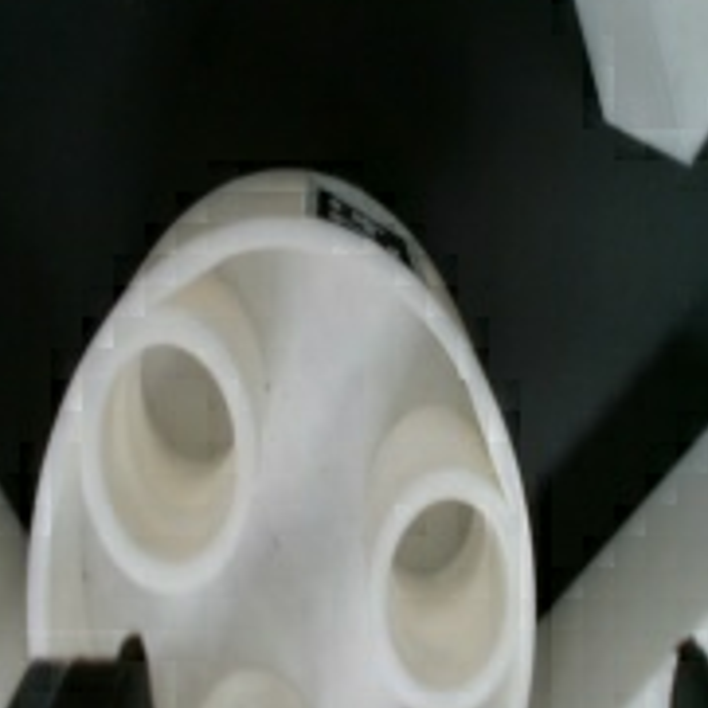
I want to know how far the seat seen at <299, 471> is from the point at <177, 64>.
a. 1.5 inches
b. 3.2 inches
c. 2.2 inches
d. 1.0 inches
c.
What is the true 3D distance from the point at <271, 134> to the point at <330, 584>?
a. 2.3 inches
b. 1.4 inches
a.
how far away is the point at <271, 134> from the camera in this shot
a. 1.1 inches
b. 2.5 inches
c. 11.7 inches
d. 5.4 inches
d.
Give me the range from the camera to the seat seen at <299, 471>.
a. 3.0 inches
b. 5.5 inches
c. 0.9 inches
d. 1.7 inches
b.
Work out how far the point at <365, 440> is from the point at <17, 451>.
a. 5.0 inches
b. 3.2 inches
b.
